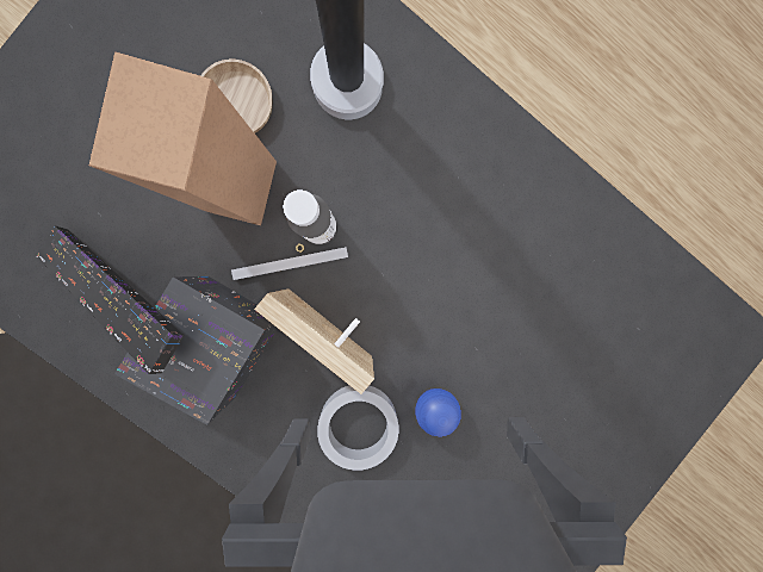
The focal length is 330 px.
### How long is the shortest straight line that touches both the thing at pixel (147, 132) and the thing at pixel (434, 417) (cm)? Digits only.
29.8

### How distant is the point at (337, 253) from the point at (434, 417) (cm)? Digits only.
23.3

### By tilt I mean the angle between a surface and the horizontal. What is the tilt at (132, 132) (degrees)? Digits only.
0

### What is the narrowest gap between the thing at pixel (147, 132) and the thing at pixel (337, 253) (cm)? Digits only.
4.9

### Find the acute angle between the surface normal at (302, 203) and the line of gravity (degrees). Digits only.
0

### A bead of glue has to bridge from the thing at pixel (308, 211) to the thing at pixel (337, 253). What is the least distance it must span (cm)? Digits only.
1.0

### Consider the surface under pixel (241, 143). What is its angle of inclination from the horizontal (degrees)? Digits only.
90

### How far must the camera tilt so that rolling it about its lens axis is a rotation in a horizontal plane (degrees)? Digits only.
4

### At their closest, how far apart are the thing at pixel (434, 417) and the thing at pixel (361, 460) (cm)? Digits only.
2.4

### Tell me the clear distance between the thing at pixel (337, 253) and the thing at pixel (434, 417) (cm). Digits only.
19.9

